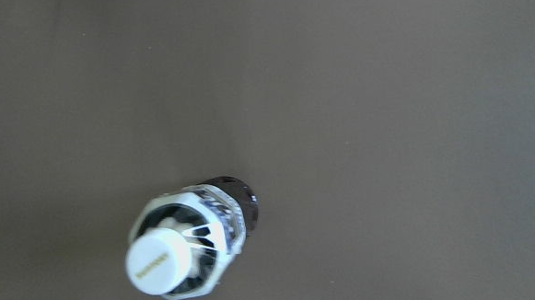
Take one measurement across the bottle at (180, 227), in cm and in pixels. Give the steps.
Actual size ~ 7.5 cm
Opposite edges: (147, 203), (229, 263)
Size in the image = sqrt((229 - 147)**2 + (263 - 203)**2) = 102 px
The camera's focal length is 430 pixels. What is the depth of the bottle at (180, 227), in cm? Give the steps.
Depth = focal length * actual size / size in the image = 430 * 7.5 / 102 = 31.6 cm
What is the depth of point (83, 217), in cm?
43.9
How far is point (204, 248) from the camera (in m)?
0.288
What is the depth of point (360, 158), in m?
0.409
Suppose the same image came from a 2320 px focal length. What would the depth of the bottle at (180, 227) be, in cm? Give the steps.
Depth = focal length * actual size / size in the image = 2320 * 7.5 / 102 = 170.6 cm
